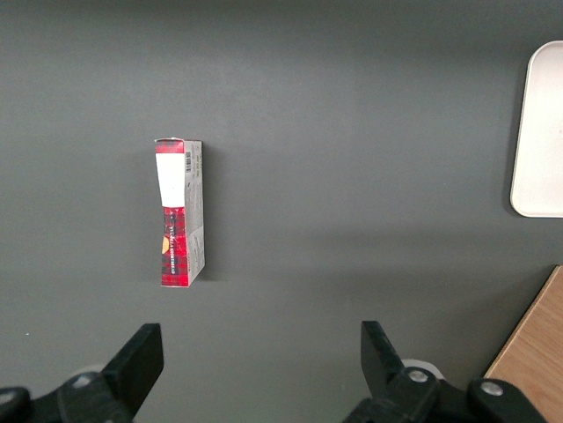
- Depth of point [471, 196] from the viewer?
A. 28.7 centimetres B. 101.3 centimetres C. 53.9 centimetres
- C
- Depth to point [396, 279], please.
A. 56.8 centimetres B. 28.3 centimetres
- A
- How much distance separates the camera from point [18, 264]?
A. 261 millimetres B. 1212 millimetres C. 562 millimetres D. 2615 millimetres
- C
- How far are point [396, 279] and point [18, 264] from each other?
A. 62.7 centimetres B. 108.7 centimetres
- A
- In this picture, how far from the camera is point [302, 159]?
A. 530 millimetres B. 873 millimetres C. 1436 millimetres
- A
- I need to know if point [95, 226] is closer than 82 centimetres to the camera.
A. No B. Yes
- B
